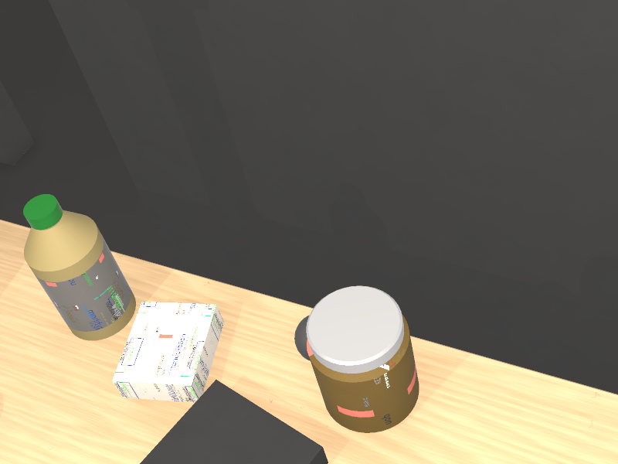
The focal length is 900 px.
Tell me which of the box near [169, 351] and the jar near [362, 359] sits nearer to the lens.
jar
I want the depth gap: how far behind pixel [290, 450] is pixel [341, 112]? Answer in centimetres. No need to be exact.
44
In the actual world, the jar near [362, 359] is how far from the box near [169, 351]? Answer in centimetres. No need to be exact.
21
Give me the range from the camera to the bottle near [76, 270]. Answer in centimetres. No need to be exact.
79
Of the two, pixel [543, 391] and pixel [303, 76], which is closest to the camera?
pixel [543, 391]
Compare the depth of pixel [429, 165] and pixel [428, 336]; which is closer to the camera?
pixel [429, 165]
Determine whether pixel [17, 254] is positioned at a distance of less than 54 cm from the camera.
No
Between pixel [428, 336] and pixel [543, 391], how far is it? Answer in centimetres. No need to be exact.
72
